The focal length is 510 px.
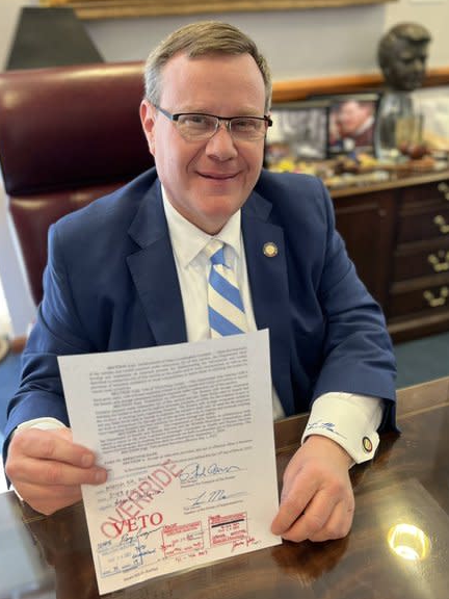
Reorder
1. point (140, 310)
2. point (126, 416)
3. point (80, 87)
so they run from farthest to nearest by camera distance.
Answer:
point (80, 87) > point (140, 310) > point (126, 416)

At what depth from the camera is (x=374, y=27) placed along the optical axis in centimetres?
240

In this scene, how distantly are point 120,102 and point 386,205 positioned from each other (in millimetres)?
1317

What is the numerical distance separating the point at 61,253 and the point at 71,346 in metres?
0.17

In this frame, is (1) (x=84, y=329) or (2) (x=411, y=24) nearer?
(1) (x=84, y=329)

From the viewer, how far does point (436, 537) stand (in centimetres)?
68

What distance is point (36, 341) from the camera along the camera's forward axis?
3.11ft

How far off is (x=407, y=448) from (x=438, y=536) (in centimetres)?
16

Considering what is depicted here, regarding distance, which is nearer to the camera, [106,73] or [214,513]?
[214,513]

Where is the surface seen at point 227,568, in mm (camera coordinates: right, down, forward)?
(3, 334, 637)

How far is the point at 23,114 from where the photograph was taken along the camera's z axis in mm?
1196

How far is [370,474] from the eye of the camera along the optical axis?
2.53ft

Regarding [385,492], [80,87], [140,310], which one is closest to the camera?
[385,492]

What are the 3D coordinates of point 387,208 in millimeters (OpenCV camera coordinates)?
(697, -390, 2182)

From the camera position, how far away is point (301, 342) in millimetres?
1028

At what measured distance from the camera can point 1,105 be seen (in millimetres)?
1184

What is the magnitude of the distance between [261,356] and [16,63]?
172 centimetres

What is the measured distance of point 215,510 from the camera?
624mm

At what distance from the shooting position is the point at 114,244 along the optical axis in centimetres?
93

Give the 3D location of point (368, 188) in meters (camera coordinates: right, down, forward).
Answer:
(0.59, -0.45, 2.08)

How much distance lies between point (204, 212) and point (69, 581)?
583 millimetres

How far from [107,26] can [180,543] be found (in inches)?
79.8

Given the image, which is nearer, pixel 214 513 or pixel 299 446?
pixel 214 513
